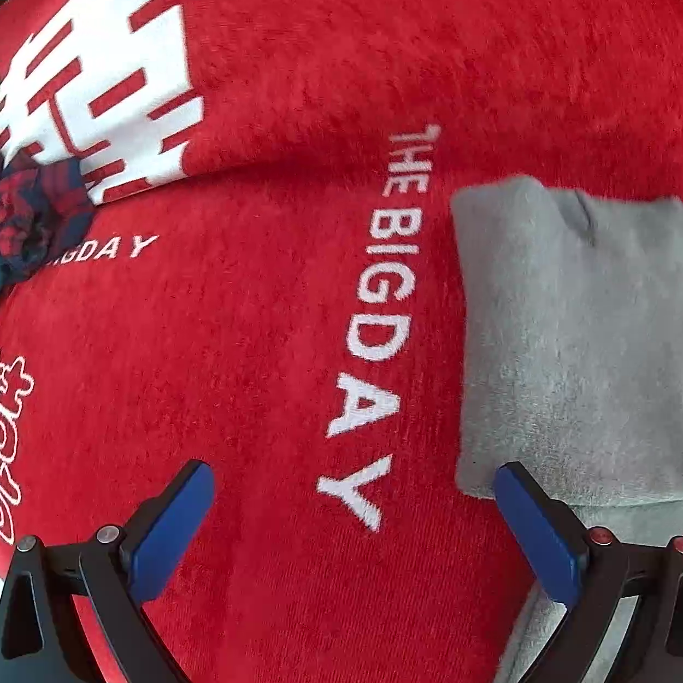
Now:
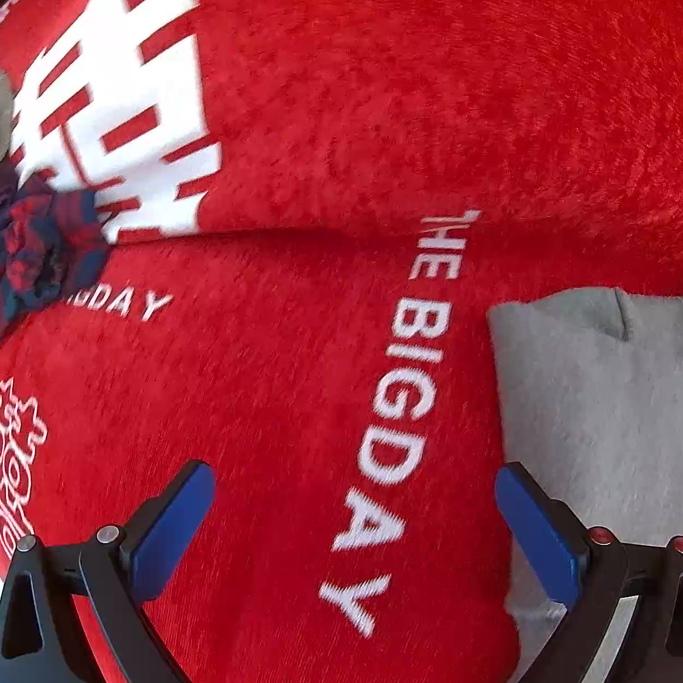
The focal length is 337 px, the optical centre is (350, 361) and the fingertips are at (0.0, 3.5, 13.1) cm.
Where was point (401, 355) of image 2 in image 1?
[379, 252]
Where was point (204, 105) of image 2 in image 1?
[189, 63]
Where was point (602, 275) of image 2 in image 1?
[562, 182]
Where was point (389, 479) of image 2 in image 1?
[379, 357]
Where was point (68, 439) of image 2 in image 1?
[54, 385]
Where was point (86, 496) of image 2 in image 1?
[73, 437]
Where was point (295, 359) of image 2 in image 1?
[279, 270]
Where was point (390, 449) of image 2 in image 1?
[377, 330]
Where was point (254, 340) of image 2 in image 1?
[239, 259]
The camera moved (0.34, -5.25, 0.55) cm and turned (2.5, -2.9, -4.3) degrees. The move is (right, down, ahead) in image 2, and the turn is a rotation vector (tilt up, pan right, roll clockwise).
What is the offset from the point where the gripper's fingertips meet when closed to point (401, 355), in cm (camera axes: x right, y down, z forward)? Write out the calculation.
In image 1: (379, 252)
Lens distortion: small
Corrected for the turn = (379, 252) rotated by (-2.5, 2.9, 4.3) degrees = (403, 270)
Disparity in y = 270 - 355 = -85 px
Pixels from centre = 270 - 361 = -91 px
Depth = (focal length * move down - pixels from centre * move ahead) / disparity = (337 * (-5.25) - (-91) * 0.55) / (-85) = (-1769.25 - (-50.05)) / (-85) = -1719.2 / (-85) = 20.2 cm
Right of the camera = (x - centre x) * depth / focal length = (401 - 350) * 20.2 / 337 = 3.1 cm
Down from the camera = (y - centre y) * depth / focal length = (355 - 361) * 20.2 / 337 = -0.4 cm
Offset = (right, down, depth) - fingertips = (3.1, -0.4, 20.2) - (0.0, 3.5, 13.1) = (3.1, -3.9, 7.1) cm
Between the fingers? no
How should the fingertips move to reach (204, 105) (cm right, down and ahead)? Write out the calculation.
In image 1: (189, 63)
Lens distortion: too large to triangulate
Depth by eye ~ 17.0 cm
Right of the camera ~ -10.3 cm
Down from the camera ~ -18.1 cm
Offset = (right, down, depth) - fingertips = (-10.3, -18.1, 17.0) - (0.0, 3.5, 13.1) = (-10.3, -21.6, 3.9) cm
Between the fingers? no
